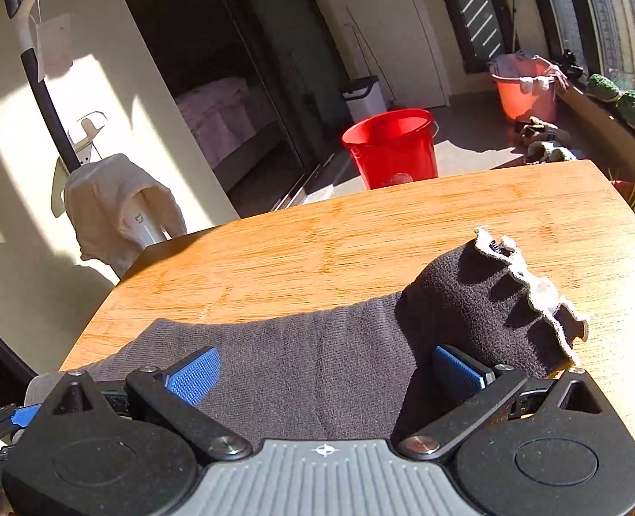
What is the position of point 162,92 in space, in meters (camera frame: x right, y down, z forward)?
(-0.449, -0.483, 0.804)

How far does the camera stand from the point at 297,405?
16.3 centimetres

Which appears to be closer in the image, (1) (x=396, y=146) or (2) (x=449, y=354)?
(2) (x=449, y=354)

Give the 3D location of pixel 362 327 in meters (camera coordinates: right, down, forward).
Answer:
(0.026, 0.040, 0.187)

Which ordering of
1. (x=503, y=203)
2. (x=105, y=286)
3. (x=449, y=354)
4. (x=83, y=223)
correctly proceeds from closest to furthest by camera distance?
(x=449, y=354)
(x=503, y=203)
(x=83, y=223)
(x=105, y=286)

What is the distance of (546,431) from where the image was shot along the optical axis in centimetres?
5.1

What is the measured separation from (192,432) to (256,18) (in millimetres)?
1660

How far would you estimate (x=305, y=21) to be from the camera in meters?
1.754

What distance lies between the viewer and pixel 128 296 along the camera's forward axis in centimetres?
38.4

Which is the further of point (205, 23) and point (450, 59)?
point (450, 59)

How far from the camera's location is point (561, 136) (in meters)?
1.216

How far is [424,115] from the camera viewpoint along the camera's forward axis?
1.101m

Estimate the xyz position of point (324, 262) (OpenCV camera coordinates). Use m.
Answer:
(0.006, 0.004, 0.272)

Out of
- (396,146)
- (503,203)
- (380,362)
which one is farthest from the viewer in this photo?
(396,146)

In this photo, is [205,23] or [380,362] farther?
[205,23]

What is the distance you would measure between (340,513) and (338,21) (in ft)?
8.190

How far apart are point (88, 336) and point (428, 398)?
1.344 feet

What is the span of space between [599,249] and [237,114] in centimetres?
216.6

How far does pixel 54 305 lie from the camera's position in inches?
21.97

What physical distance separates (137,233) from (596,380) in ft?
1.899

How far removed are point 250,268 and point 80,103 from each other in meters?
0.700

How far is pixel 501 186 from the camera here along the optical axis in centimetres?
25.8

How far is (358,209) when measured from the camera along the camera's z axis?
0.318 m
